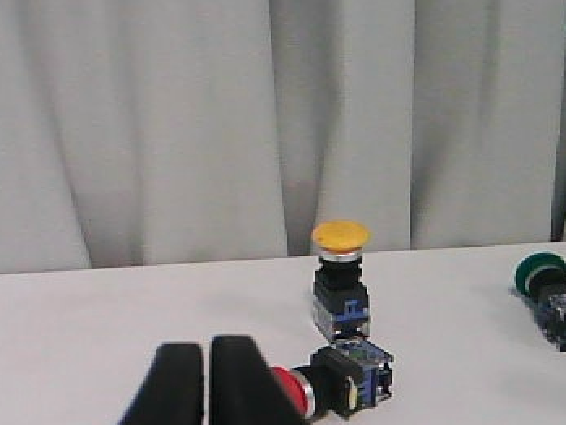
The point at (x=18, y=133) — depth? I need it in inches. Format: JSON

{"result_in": 24.6}

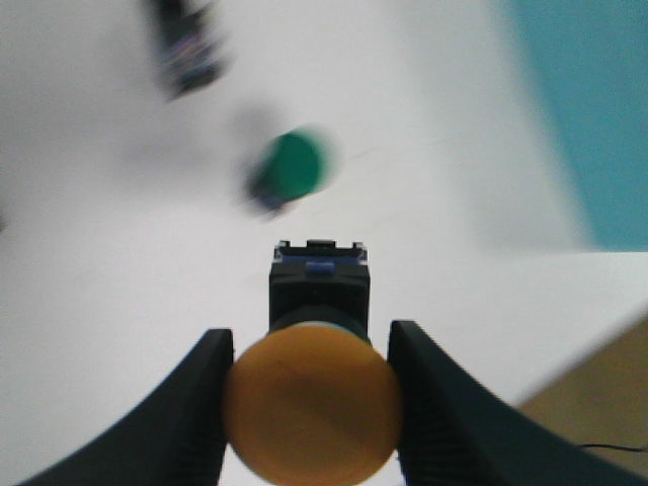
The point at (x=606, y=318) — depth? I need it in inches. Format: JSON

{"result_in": 16.8}

